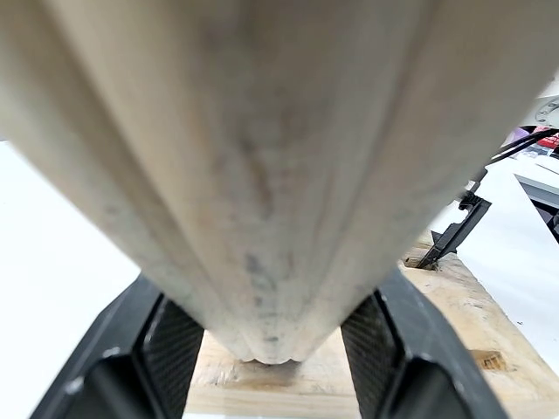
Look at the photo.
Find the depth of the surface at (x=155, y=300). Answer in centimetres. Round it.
6 cm
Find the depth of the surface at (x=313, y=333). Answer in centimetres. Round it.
8 cm
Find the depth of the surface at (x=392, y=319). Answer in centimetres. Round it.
6 cm
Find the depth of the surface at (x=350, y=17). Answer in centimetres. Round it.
3 cm
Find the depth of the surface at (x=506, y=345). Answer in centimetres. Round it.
14 cm
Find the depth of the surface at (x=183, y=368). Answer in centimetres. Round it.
7 cm
